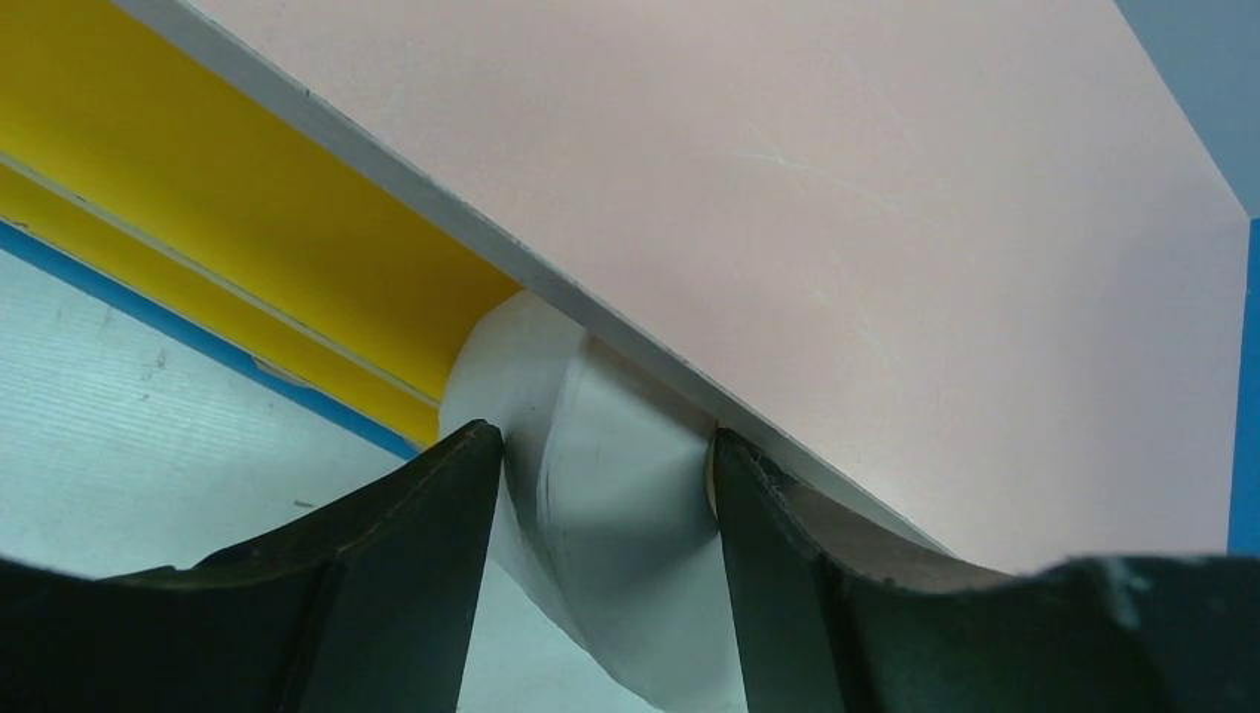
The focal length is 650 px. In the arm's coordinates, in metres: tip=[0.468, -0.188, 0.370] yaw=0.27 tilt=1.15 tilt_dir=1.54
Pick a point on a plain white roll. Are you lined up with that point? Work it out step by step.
Plain white roll: at (605, 542)
Spot straight below the gripper: (604, 437)
Gap right in the picture ≈ -0.008 m
Gap up in the picture ≈ -0.023 m
Picture right, in the arm's axes = (cos(yaw), sin(yaw)) = (cos(0.27), sin(0.27)) = (0.964, 0.267)
Picture up, in the arm's axes = (-sin(yaw), cos(yaw)) = (-0.267, 0.964)
Move = gap right · picture right + gap up · picture up = -0.008 · (0.964, 0.267) + (-0.023) · (-0.267, 0.964) = (-0.002, -0.024) m
New position = tip + move = (0.468, -0.188) + (-0.002, -0.024) = (0.466, -0.212) m
Distance to move = √((-0.002)² + (-0.024)²) = 0.024 m
Lined up (within 0.02 m)? 0.024 ≥ 0.02, so no
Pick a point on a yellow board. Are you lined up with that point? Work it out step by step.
Yellow board: at (173, 186)
Spot straight below the gripper: (604, 437)
Gap right in the picture ≈ -0.096 m
Gap up in the picture ≈ 0.070 m
Picture right, in the arm's axes = (cos(yaw), sin(yaw)) = (cos(0.27), sin(0.27)) = (0.964, 0.267)
Picture up, in the arm's axes = (-sin(yaw), cos(yaw)) = (-0.267, 0.964)
Move = gap right · picture right + gap up · picture up = -0.096 · (0.964, 0.267) + 0.070 · (-0.267, 0.964) = (-0.111, 0.042) m
New position = tip + move = (0.468, -0.188) + (-0.111, 0.042) = (0.357, -0.146) m
Distance to move = √((-0.111)² + 0.042²) = 0.119 m
Lined up (within 0.02 m)? 0.119 ≥ 0.02, so no
